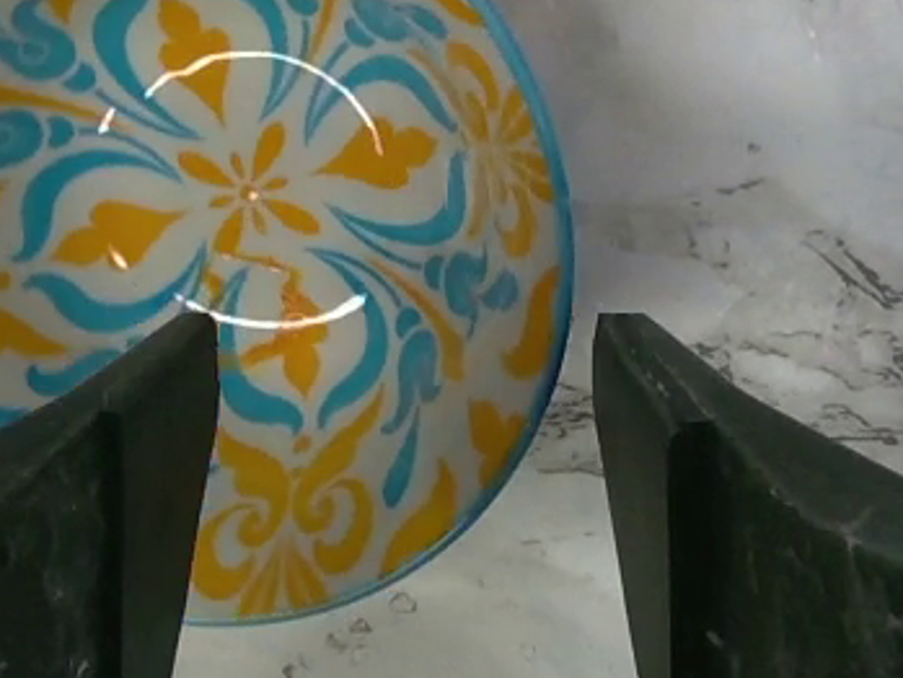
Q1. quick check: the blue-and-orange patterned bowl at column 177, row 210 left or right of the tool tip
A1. left

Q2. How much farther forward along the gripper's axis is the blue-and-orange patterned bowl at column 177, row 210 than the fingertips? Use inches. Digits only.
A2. 1.6

